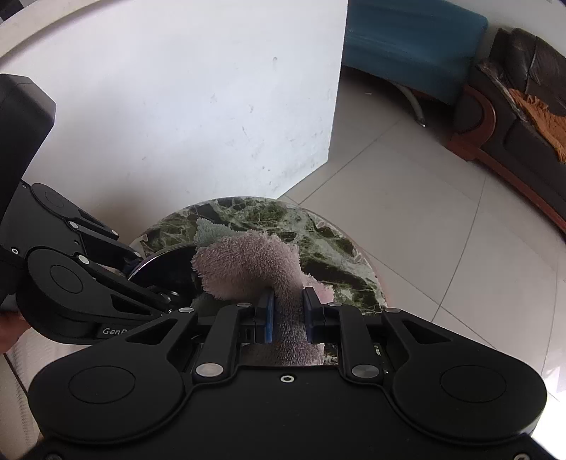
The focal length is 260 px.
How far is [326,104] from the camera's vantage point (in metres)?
0.826

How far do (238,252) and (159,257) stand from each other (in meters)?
0.069

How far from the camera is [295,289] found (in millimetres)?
138

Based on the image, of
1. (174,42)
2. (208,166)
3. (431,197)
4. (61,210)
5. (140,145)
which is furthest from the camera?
(431,197)

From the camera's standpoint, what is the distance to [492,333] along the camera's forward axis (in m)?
0.642

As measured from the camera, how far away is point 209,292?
15.4 cm

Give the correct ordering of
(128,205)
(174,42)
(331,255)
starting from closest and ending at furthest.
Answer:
(331,255)
(174,42)
(128,205)

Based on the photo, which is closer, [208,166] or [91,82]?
[91,82]

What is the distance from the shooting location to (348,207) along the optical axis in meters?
0.945

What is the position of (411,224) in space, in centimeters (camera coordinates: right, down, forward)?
(46.0, -2.6, 90.3)

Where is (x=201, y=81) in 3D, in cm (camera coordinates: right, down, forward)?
(-16.8, -29.4, 43.8)

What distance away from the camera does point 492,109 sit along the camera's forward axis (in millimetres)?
884

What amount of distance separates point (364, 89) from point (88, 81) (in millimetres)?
1712

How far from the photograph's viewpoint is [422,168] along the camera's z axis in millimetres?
1096

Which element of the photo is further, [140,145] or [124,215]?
[124,215]

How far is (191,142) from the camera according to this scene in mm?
517

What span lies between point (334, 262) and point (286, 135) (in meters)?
0.612

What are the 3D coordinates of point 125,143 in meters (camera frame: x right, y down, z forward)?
(-0.292, -0.160, 0.393)

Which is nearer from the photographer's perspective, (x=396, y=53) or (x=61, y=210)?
(x=61, y=210)

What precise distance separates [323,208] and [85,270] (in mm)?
878

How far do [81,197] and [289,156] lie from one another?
64.1cm

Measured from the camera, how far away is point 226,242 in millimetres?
154

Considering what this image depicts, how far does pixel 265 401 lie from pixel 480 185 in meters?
1.420
